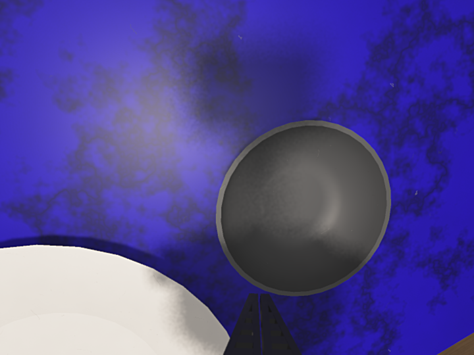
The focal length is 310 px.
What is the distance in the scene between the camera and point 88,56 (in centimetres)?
18.4

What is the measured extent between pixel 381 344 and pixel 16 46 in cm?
33.9

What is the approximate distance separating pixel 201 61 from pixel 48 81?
9.2 centimetres

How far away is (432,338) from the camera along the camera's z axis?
0.878 feet

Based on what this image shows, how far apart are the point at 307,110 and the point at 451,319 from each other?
224mm

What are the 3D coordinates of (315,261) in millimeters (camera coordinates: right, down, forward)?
(55, 59, 218)

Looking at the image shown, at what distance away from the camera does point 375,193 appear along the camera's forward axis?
204mm

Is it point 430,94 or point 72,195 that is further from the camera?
point 430,94

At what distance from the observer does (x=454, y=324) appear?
268 mm

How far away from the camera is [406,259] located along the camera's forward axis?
0.812 ft

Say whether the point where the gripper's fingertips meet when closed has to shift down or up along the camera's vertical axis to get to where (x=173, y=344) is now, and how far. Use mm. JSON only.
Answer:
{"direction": "down", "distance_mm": 73}

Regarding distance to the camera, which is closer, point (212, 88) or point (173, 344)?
point (212, 88)

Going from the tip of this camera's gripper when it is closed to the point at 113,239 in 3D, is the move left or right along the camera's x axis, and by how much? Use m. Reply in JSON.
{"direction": "left", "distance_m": 0.091}

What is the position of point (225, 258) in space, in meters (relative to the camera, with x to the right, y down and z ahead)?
(-0.008, 0.058, 0.223)

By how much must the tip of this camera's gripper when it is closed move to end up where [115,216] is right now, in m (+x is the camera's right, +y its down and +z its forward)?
(-0.089, -0.020, 0.087)

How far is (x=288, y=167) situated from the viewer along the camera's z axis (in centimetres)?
21.3

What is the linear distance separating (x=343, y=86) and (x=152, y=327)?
0.213 metres

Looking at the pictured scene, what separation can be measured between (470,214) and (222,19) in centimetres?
24.1

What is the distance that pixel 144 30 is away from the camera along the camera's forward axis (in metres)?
0.186

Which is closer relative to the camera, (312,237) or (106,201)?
(106,201)

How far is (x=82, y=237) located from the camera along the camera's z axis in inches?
8.04

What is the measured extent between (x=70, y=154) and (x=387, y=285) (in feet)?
0.831

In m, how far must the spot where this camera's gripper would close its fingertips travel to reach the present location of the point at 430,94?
0.199

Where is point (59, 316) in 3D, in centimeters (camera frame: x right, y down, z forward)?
(-11.9, 9.4, 20.8)

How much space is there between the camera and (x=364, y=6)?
204 millimetres
